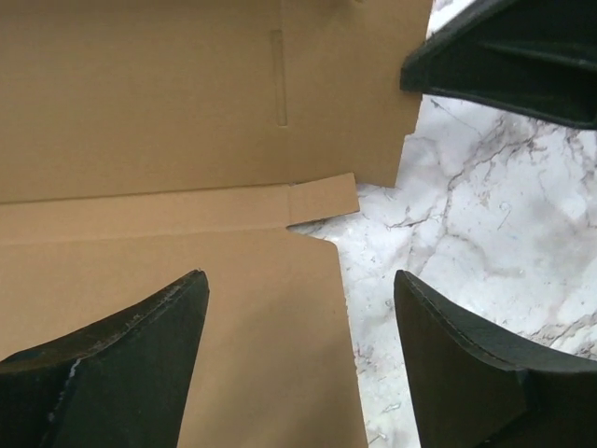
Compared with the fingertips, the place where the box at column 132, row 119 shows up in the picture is higher.
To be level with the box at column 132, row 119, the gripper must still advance 8.8 cm.
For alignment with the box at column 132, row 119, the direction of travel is left.
